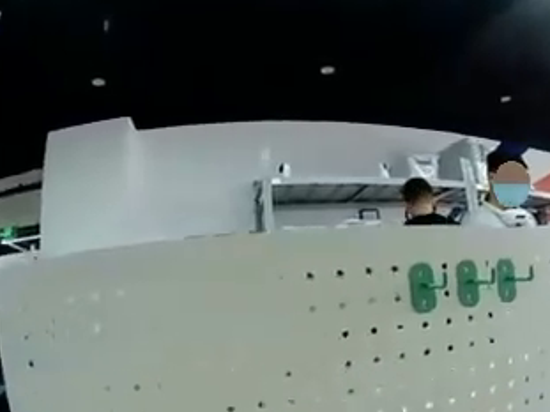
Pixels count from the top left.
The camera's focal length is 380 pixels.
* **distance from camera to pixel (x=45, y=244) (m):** 2.5
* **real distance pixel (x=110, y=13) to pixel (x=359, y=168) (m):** 2.3
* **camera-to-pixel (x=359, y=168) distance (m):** 3.2
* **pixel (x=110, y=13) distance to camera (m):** 1.9
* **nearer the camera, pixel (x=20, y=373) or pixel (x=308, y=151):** pixel (x=20, y=373)
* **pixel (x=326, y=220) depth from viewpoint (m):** 3.0
